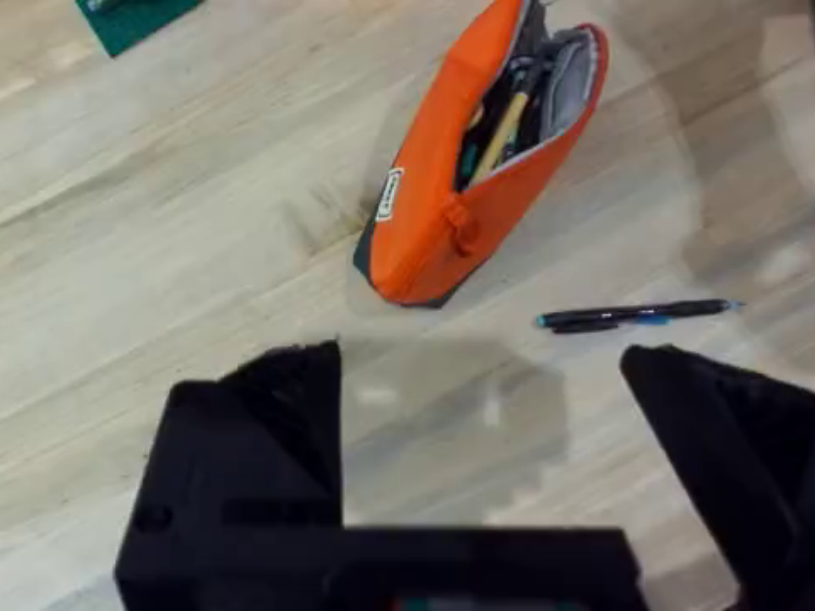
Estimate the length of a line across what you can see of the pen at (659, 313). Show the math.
Actual size: about 15.0 cm
Opposite edges: (539, 325), (741, 305)
Size in pixels = sqrt((741 - 539)^2 + (325 - 305)^2) = 203 px
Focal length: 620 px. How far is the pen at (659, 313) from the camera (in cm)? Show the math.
Depth = focal length * actual size / size in pixels = 620 * 15.0 / 203 = 45.8 cm
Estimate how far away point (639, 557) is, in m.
0.439
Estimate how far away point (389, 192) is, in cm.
43.0
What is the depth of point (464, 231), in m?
0.389
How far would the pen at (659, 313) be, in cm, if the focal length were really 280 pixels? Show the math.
Depth = focal length * actual size / size in pixels = 280 * 15.0 / 203 = 20.7 cm
